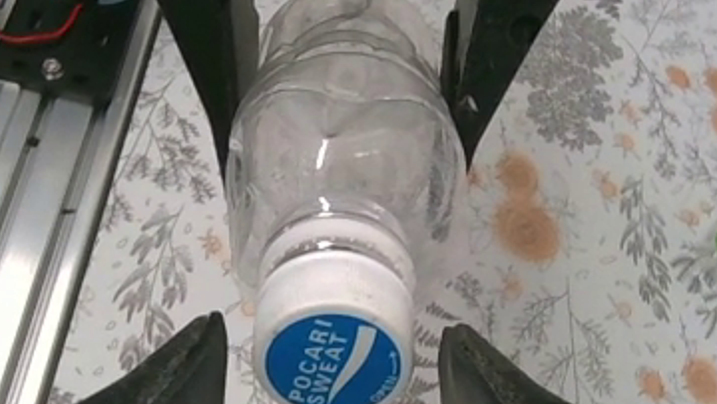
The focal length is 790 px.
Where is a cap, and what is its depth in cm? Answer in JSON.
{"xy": [333, 303], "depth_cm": 13.3}
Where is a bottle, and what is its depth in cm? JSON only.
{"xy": [347, 158], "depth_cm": 16.7}
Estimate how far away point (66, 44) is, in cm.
46.5
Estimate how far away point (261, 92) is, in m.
0.19
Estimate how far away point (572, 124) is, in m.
0.55
